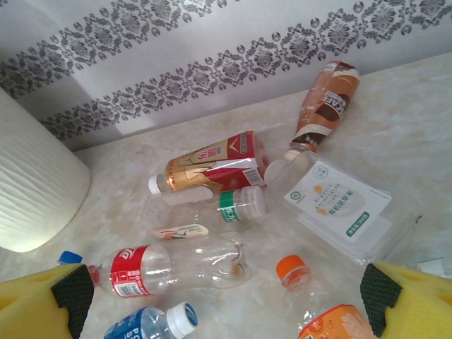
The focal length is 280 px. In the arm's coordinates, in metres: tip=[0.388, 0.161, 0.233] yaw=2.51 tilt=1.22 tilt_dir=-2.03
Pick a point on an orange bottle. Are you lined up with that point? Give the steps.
Orange bottle: pixel (332, 325)
Spot straight below the gripper: below the image
Gap right in the image ≈ 0.012 m
Gap up in the image ≈ 0.017 m
Image right, in the arm's axes = (cos(yaw), sin(yaw)) = (cos(2.51), sin(2.51)) = (-0.807, 0.590)
Image up, in the arm's axes = (-sin(yaw), cos(yaw)) = (-0.590, -0.807)
Move = gap right · image right + gap up · image up = 0.012 · (-0.807, 0.590) + 0.017 · (-0.590, -0.807) = (-0.020, -0.007) m
Goal = tip + move = (0.388, 0.161) + (-0.020, -0.007) = (0.368, 0.154) m
Distance to move = √((-0.020)² + (-0.007)²) = 0.021 m
Lined up (within 0.02 m)? 0.021 ≥ 0.02, so no
